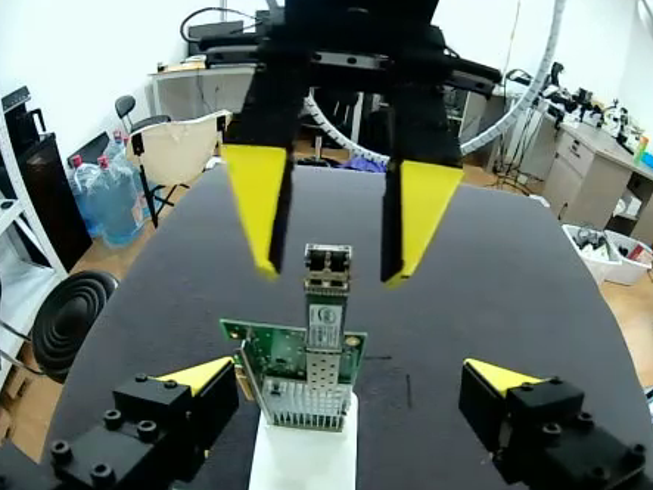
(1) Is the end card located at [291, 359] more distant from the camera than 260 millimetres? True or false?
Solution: False
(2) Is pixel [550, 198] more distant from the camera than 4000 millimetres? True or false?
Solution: False
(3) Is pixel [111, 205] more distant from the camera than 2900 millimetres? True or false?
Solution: False
